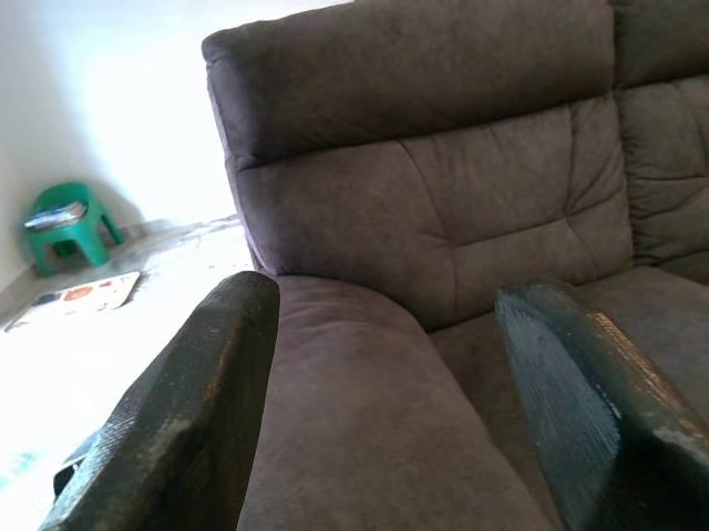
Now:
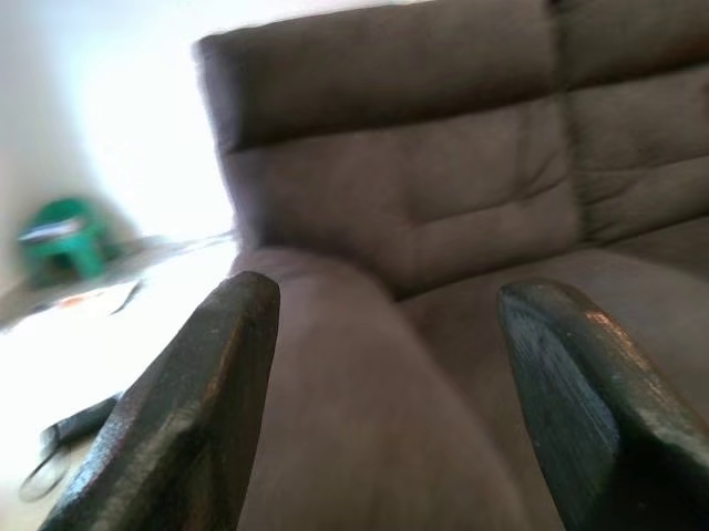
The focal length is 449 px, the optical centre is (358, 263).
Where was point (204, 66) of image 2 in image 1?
[213, 69]
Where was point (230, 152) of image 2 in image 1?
[244, 168]
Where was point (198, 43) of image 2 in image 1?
[208, 41]
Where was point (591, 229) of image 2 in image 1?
[646, 245]
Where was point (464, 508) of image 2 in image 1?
out of view
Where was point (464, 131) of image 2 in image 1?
[509, 139]
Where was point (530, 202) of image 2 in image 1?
[580, 219]
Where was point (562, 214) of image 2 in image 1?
[615, 230]
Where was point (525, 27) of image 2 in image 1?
[583, 15]
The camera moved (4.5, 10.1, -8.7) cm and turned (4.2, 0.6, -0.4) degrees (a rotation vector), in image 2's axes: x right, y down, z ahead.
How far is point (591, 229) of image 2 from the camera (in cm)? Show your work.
In image 1: (646, 245)
Lens distortion: small
Corrected for the turn = (646, 245) rotated by (-4.2, -0.6, 0.4) degrees = (639, 280)
Shift in y = 280 - 229 = 51 px
Pixels from centre = 280 - 263 = 17 px
Depth = (focal length * move down - pixels from centre * move ahead) / shift = (449 * 10.1 - 17 * (-8.7)) / 51 = (4534.9 - (-147.9)) / 51 = 4682.8 / 51 = 91.8 cm
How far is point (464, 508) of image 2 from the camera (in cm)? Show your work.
In image 1: out of view, so can't triangulate
Depth: about 33.0 cm
